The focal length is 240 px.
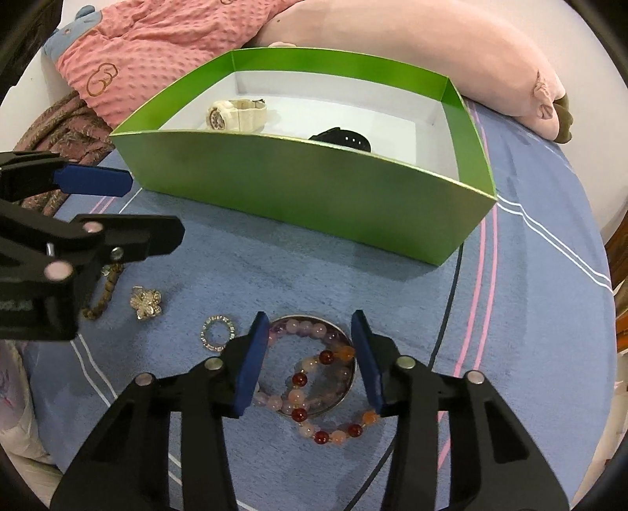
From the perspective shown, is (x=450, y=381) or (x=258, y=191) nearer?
(x=450, y=381)

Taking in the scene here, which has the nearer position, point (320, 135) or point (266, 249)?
point (266, 249)

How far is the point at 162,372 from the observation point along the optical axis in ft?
0.389

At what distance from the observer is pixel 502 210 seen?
0.180 meters

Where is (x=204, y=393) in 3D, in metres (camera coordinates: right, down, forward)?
(-0.032, 0.042, 0.060)

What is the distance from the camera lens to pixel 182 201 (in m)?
0.182

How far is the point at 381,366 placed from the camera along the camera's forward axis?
0.074 meters

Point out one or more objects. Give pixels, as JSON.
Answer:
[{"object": "silver bangle", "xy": [345, 385]}, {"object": "bead bracelet", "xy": [314, 393]}]

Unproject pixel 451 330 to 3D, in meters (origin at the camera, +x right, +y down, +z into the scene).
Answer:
(0.091, 0.047, 0.131)

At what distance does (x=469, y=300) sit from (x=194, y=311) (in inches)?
7.26

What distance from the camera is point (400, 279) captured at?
0.149 meters

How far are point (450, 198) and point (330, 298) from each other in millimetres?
88

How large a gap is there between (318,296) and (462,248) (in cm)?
11.8

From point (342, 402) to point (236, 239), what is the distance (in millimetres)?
126

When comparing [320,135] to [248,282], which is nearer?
[248,282]

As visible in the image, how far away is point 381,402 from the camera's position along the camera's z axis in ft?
0.203

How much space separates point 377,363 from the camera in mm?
76

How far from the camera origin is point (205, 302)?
5.59 inches
